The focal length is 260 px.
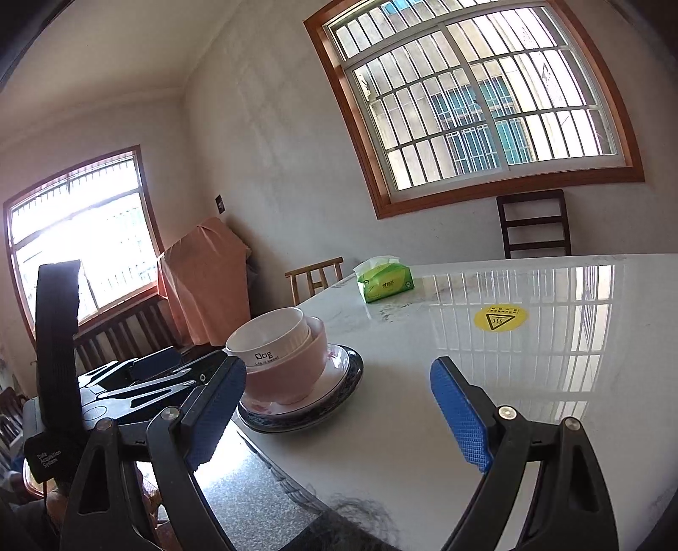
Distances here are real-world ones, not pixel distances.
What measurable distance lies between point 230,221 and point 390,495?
9.195 ft

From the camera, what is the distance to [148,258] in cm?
242.7

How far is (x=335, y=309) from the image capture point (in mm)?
694

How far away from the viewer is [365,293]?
643 mm

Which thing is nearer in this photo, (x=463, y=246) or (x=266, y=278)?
(x=463, y=246)

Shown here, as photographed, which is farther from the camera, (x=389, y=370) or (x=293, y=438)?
(x=389, y=370)

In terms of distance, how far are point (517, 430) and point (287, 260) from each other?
2161mm

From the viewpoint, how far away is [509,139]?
96.7 centimetres

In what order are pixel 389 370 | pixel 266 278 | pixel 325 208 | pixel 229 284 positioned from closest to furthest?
1. pixel 389 370
2. pixel 325 208
3. pixel 229 284
4. pixel 266 278

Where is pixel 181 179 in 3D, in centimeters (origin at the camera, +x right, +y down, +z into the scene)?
(-188.1, -130.2, 253.8)

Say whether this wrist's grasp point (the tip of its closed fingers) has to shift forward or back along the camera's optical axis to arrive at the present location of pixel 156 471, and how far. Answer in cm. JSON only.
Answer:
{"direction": "back", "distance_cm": 8.6}

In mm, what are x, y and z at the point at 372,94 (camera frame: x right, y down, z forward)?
(222, -1255, 1340)

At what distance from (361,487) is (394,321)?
0.36m

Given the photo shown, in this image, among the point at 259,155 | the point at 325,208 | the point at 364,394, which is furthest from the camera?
the point at 259,155

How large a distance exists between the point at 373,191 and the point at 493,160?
2.326 feet

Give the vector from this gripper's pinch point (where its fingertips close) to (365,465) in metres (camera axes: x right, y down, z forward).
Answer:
(0.027, 0.140, 0.087)

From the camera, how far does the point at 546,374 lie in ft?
0.74

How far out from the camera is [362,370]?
33.7cm

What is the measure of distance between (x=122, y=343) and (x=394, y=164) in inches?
116.10

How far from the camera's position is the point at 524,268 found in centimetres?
52.5

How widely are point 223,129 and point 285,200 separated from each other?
46.75 inches

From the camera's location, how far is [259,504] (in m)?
0.19

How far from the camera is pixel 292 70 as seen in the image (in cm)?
133.6

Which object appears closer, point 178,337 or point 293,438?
point 293,438

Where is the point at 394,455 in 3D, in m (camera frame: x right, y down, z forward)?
(0.056, 0.167, 0.218)

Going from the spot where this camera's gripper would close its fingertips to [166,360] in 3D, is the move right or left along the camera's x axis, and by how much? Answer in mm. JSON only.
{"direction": "left", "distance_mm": 160}

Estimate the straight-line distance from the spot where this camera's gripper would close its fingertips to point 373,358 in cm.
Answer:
29.5
